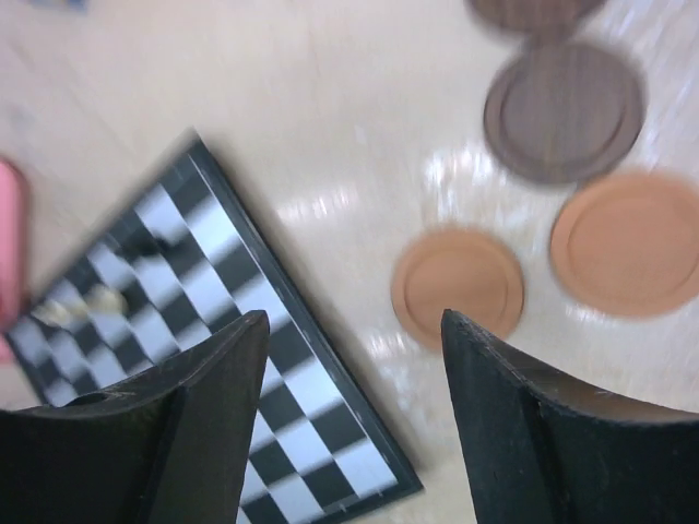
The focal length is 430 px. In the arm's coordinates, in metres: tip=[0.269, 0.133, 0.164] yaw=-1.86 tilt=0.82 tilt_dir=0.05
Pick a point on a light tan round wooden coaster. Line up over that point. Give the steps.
Light tan round wooden coaster: pixel (460, 270)
Going straight down, the gripper lands at: (432, 268)
Gap right in the image ≈ 0.019 m
Gap up in the image ≈ 0.000 m
Image right, in the arm's axes = (cos(yaw), sin(yaw)) = (cos(-1.86), sin(-1.86)) = (-0.285, -0.958)
Image up, in the arm's axes = (-sin(yaw), cos(yaw)) = (0.958, -0.285)
Move = gap right * image right + gap up * image up = 0.019 * (-0.285, -0.958) + 0.000 * (0.958, -0.285) = (-0.005, -0.018) m
Goal = tip + move = (0.269, 0.133) + (-0.005, -0.018) = (0.264, 0.115) m
Length of the move = sqrt((-0.005)^2 + (-0.018)^2) = 0.019 m
Already lined up (within 0.02 m)? 0.019 < 0.02, so yes
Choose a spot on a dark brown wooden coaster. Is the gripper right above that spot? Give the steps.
Dark brown wooden coaster: pixel (564, 115)
Going straight down, the gripper lands at: (432, 268)
Gap right in the image ≈ 0.078 m
Gap up in the image ≈ 0.097 m
Image right, in the arm's axes = (cos(yaw), sin(yaw)) = (cos(-1.86), sin(-1.86)) = (-0.285, -0.958)
Image up, in the arm's axes = (-sin(yaw), cos(yaw)) = (0.958, -0.285)
Move = gap right * image right + gap up * image up = 0.078 * (-0.285, -0.958) + 0.097 * (0.958, -0.285) = (0.071, -0.102) m
Goal = tip + move = (0.269, 0.133) + (0.071, -0.102) = (0.340, 0.031) m
Length of the move = sqrt(0.071^2 + (-0.102)^2) = 0.124 m
Lined up (within 0.02 m)? 0.124 >= 0.02, so no
